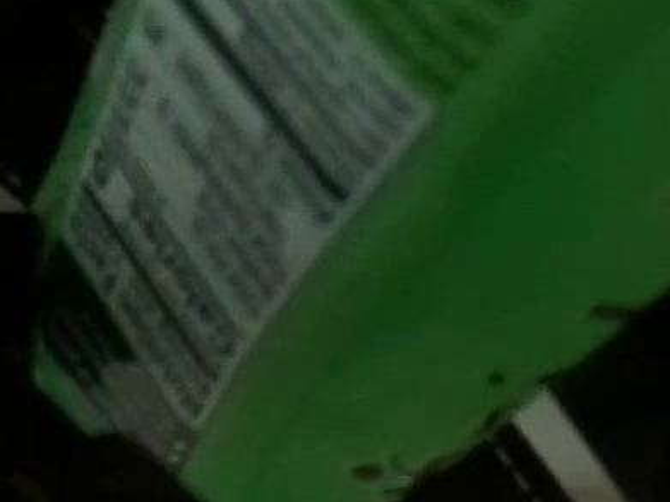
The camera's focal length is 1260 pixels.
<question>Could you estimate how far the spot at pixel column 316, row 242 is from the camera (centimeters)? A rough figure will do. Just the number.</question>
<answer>12</answer>
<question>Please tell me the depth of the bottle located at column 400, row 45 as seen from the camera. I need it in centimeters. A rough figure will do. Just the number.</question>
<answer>10</answer>
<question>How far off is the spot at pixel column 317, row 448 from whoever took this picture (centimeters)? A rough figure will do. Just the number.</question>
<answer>14</answer>
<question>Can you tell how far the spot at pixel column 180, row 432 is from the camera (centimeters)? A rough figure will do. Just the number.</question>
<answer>14</answer>
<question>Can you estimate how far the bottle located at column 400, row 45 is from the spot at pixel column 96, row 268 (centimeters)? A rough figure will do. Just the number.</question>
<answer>5</answer>
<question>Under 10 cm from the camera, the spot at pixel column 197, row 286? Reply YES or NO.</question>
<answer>NO</answer>
